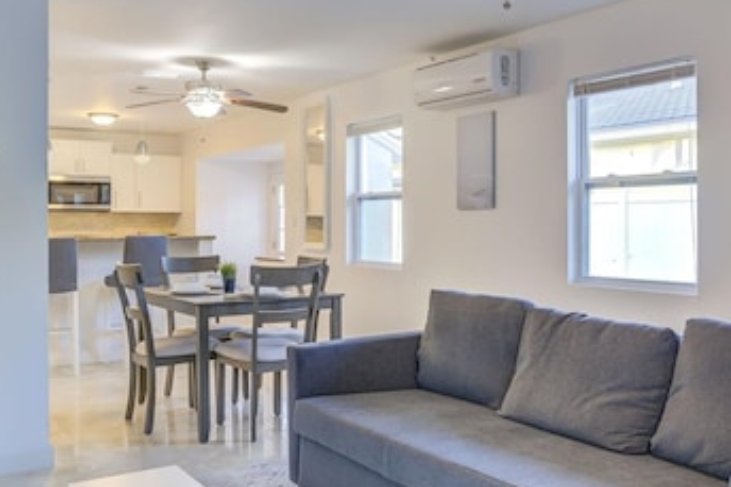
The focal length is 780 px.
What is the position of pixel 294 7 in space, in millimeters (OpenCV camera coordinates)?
(-387, -1296, 4236)

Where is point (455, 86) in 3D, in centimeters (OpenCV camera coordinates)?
(59, -102, 496)

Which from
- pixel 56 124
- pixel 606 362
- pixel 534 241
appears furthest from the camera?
pixel 56 124

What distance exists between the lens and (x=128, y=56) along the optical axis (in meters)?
5.42

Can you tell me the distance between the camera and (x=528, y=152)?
4.69 m

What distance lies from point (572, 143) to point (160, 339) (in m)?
2.68

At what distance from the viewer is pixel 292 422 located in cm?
326

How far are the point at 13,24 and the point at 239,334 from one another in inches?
83.5

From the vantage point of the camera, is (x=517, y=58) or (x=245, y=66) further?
(x=245, y=66)

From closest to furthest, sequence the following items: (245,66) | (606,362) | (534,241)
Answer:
(606,362), (534,241), (245,66)

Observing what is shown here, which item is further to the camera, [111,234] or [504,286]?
[111,234]

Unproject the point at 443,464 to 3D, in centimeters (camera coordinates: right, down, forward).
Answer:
(24, 68, 241)

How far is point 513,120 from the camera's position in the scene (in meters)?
4.78

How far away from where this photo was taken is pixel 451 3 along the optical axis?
416 cm

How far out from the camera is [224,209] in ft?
31.2

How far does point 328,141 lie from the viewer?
668cm

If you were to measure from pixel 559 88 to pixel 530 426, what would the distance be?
7.85 ft

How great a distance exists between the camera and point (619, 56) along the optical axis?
4120mm

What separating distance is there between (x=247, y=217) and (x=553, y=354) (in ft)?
23.7

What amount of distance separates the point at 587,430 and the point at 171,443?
240cm

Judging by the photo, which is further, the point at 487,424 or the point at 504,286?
the point at 504,286

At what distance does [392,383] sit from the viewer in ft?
11.2

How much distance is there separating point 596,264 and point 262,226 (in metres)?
5.98
